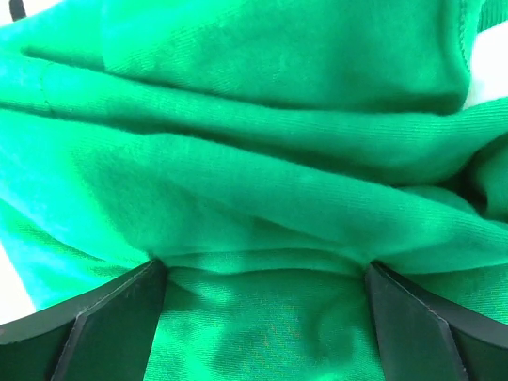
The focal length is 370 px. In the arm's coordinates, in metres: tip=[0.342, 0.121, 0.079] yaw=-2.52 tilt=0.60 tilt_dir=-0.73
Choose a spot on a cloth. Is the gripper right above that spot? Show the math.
Cloth: pixel (270, 148)
Spot straight below the gripper: (263, 269)
Offset right in the picture ≈ 0.003 m
Offset up in the picture ≈ 0.049 m
Picture right, in the arm's axes = (cos(yaw), sin(yaw)) = (cos(-2.52), sin(-2.52)) = (-0.813, -0.582)
Picture up, in the arm's axes = (-sin(yaw), cos(yaw)) = (0.582, -0.813)
Move = offset right × picture right + offset up × picture up = 0.003 × (-0.813, -0.582) + 0.049 × (0.582, -0.813) = (0.026, -0.042) m
New position = tip + move = (0.342, 0.121) + (0.026, -0.042) = (0.368, 0.079) m
Length of the move = √(0.026² + (-0.042)²) = 0.049 m
Lined up (within 0.02 m)? 0.049 ≥ 0.02, so no
